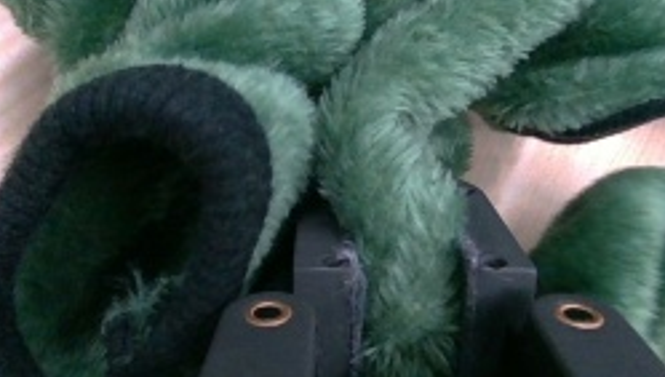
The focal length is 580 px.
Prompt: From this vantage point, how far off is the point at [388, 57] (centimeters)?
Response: approx. 8.6 cm

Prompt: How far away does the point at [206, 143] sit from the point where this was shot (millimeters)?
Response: approx. 70 mm

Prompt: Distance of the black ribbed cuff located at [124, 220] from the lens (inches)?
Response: approx. 3.2 in

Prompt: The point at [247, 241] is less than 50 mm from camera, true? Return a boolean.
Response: false

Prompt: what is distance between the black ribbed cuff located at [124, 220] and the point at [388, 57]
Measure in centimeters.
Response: approx. 4.5 cm

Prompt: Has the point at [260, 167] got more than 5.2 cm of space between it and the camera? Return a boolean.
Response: true

